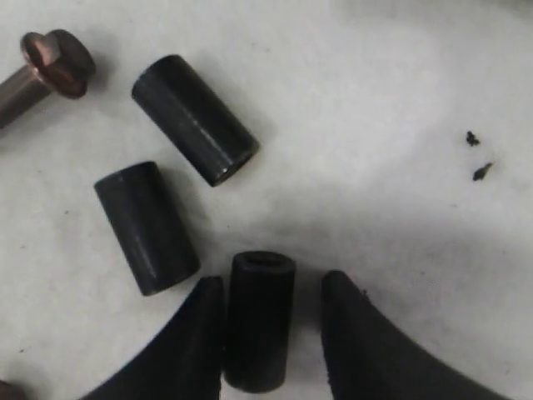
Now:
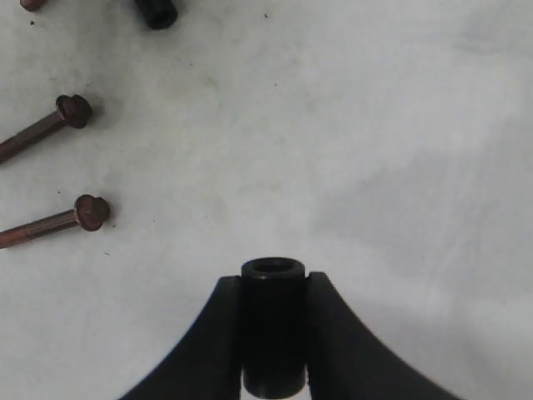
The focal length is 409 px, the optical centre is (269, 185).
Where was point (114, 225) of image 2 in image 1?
out of view
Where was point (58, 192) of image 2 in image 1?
out of view
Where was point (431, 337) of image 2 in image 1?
out of view
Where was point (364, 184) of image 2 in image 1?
out of view
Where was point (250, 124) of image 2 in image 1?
out of view
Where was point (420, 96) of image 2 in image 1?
out of view
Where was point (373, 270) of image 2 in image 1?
out of view
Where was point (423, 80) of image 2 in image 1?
out of view
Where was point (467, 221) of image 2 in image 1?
out of view
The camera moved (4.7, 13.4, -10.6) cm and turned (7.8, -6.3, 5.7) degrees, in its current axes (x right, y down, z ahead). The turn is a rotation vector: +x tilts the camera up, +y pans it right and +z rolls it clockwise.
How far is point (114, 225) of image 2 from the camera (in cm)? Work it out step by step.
In image 1: out of view, so can't triangulate
Depth by eye ≈ 22.6 cm
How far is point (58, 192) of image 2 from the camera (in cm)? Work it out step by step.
In image 1: out of view, so can't triangulate
Depth by eye ≈ 23.4 cm
